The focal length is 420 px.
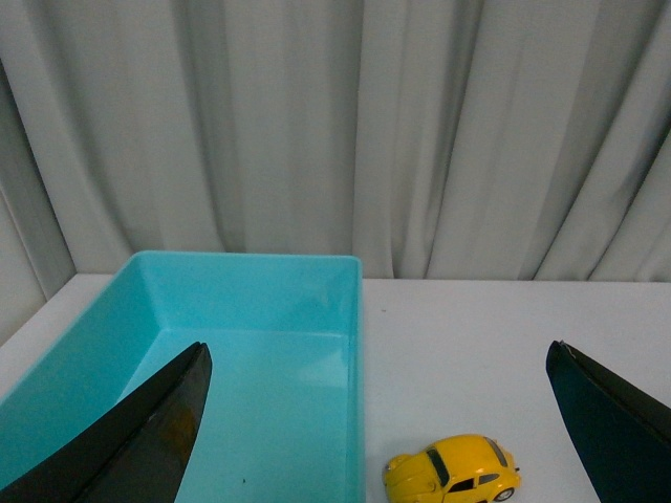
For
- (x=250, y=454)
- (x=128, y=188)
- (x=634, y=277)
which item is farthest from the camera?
(x=634, y=277)

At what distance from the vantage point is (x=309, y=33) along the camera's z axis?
1.342 feet

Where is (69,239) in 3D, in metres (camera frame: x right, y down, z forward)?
(-0.358, -0.024, 0.559)

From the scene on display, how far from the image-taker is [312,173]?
49.2 centimetres

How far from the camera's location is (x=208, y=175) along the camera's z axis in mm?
501

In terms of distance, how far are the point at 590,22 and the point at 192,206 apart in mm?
468

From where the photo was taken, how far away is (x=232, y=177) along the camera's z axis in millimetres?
507

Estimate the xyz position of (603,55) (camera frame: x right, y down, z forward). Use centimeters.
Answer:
(27.8, -21.0, 42.9)

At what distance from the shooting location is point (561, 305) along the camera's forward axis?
1.781 ft

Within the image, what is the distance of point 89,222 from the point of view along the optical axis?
0.540 m

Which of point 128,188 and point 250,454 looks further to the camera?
point 128,188

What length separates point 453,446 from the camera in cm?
31.3

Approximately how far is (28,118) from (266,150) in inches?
10.37

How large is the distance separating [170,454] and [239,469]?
29.7 centimetres

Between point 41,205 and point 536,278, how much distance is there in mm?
661

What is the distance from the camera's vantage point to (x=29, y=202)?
0.498 metres

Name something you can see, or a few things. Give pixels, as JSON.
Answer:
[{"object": "turquoise bin", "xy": [253, 304]}]

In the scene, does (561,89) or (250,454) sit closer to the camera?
(250,454)
